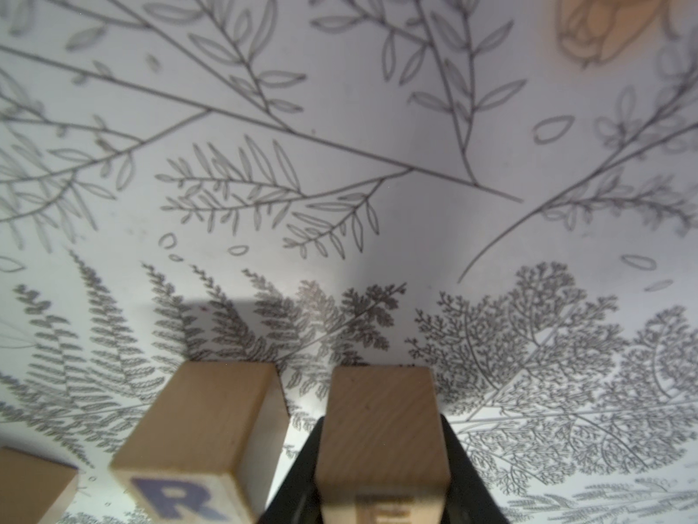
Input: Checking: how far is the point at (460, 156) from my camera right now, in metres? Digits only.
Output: 0.056
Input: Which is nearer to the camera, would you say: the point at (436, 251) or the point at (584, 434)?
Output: point at (436, 251)
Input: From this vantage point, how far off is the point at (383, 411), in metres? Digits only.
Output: 0.076
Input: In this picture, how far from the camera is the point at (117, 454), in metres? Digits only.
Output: 0.072
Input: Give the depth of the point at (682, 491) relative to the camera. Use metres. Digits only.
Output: 0.104
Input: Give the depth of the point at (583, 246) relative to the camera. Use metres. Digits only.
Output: 0.061
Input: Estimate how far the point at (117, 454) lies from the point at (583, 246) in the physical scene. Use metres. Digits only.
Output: 0.114
